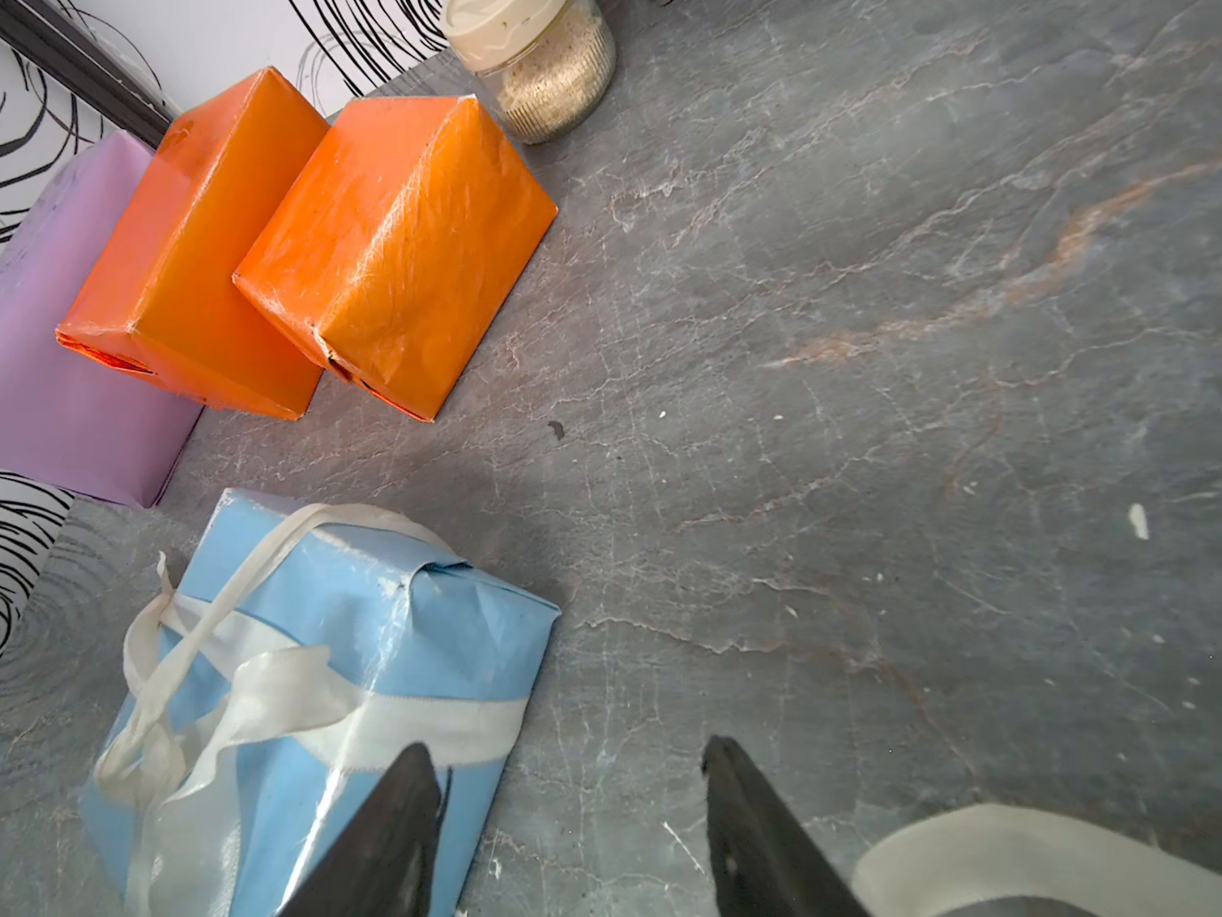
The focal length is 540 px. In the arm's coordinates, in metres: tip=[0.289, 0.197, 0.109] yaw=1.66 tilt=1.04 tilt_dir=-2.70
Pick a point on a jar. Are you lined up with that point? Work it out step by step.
Jar: at (527, 34)
Spot straight below the gripper: (733, 764)
Gap right in the image ≈ -0.045 m
Gap up in the image ≈ 0.313 m
Image right, in the arm's axes = (cos(yaw), sin(yaw)) = (cos(1.66), sin(1.66)) = (-0.089, 0.996)
Image up, in the arm's axes = (-sin(yaw), cos(yaw)) = (-0.996, -0.089)
Move = gap right × image right + gap up × image up = -0.045 × (-0.089, 0.996) + 0.313 × (-0.996, -0.089) = (-0.308, -0.073) m
Target = tip + move = (0.289, 0.197) + (-0.308, -0.073) = (-0.019, 0.124) m
Distance to move = √((-0.308)² + (-0.073)²) = 0.317 m
Lined up (within 0.02 m)? 0.317 ≥ 0.02, so no
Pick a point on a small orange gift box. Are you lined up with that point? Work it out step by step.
Small orange gift box: at (382, 267)
Spot straight below the gripper: (733, 764)
Gap right in the image ≈ -0.114 m
Gap up in the image ≈ 0.188 m
Image right, in the arm's axes = (cos(yaw), sin(yaw)) = (cos(1.66), sin(1.66)) = (-0.089, 0.996)
Image up, in the arm's axes = (-sin(yaw), cos(yaw)) = (-0.996, -0.089)
Move = gap right × image right + gap up × image up = -0.114 × (-0.089, 0.996) + 0.188 × (-0.996, -0.089) = (-0.177, -0.130) m
Target = tip + move = (0.289, 0.197) + (-0.177, -0.130) = (0.112, 0.067) m
Distance to move = √((-0.177)² + (-0.130)²) = 0.220 m
Lined up (within 0.02 m)? 0.220 ≥ 0.02, so no
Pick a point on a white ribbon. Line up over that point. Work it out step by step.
White ribbon: at (160, 770)
Spot straight below the gripper: (733, 764)
Gap right in the image ≈ -0.150 m
Gap up in the image ≈ -0.003 m
Image right, in the arm's axes = (cos(yaw), sin(yaw)) = (cos(1.66), sin(1.66)) = (-0.089, 0.996)
Image up, in the arm's axes = (-sin(yaw), cos(yaw)) = (-0.996, -0.089)
Move = gap right × image right + gap up × image up = -0.150 × (-0.089, 0.996) + (-0.003) × (-0.996, -0.089) = (0.016, -0.149) m
Target = tip + move = (0.289, 0.197) + (0.016, -0.149) = (0.305, 0.048) m
Distance to move = √(0.016² + (-0.149)²) = 0.150 m
Lined up to begin with (within 0.02 m)? 0.150 ≥ 0.02, so no
